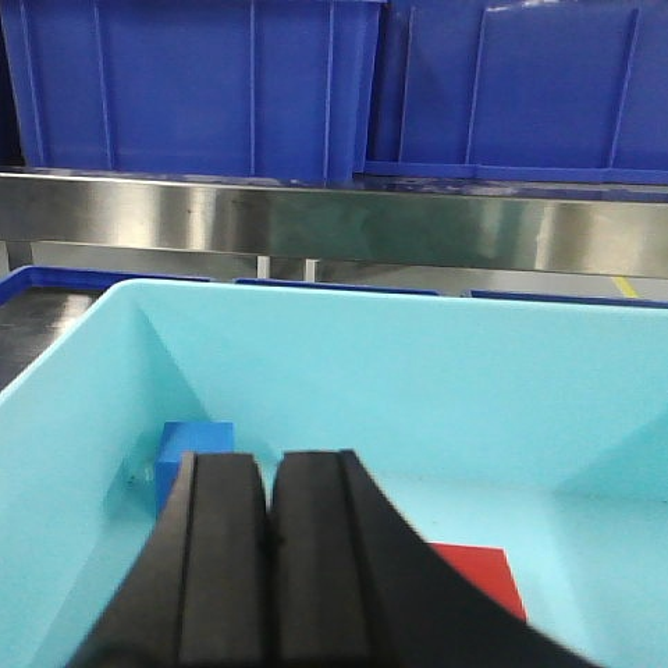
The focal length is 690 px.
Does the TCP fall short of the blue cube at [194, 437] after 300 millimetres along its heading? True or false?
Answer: false
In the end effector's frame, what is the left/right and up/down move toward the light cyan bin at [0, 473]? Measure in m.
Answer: Move 0.091 metres left and 0.067 metres down.
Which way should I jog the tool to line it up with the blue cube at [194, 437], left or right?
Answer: Confirmed: left.
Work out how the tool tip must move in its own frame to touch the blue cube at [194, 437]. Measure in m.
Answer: It's 0.033 metres left, 0.104 metres down and 0.184 metres forward in the gripper's frame.
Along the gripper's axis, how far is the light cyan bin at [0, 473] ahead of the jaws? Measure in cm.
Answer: 10.1 centimetres more.
